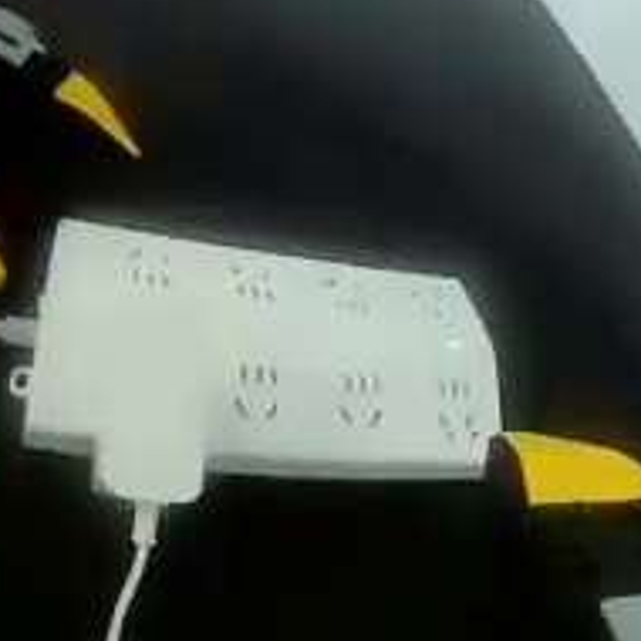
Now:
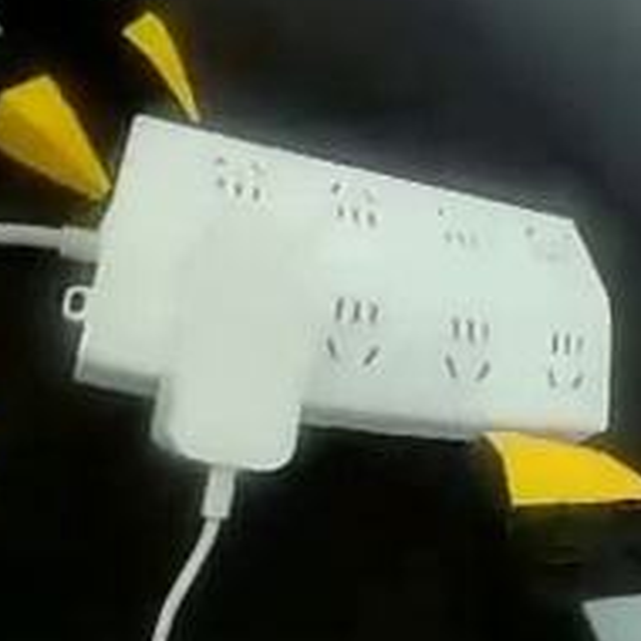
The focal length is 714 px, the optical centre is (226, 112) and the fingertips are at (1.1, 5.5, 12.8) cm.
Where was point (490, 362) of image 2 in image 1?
[382, 410]
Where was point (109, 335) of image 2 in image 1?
[48, 407]
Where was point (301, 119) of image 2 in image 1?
[206, 209]
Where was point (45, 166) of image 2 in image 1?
out of view
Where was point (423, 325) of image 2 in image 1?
[319, 382]
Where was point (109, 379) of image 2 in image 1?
[51, 443]
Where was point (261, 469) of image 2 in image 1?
[182, 502]
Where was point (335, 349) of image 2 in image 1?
[242, 407]
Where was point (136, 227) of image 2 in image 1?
[66, 315]
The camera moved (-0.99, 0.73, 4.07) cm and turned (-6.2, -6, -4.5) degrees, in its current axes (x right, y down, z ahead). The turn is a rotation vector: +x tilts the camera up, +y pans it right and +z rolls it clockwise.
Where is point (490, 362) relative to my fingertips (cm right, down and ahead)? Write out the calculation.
In image 1: (382, 410)
Lens distortion: too large to triangulate
Depth by eye ≈ 23.0 cm
Right of the camera ≈ 9.4 cm
Down from the camera ≈ 8.9 cm
From the fingertips = (right, down, depth) - fingertips = (9.4, 8.9, 23.0) - (1.1, 5.5, 12.8) = (8.3, 3.4, 10.2) cm
Between the fingers? no
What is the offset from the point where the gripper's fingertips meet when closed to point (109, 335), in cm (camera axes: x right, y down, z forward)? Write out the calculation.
In image 1: (48, 407)
Lens distortion: too large to triangulate
Depth by eye ≈ 21.0 cm
Right of the camera ≈ -3.6 cm
Down from the camera ≈ 6.9 cm
From the fingertips = (right, down, depth) - fingertips = (-3.6, 6.9, 21.0) - (1.1, 5.5, 12.8) = (-4.7, 1.4, 8.2) cm
Between the fingers? no
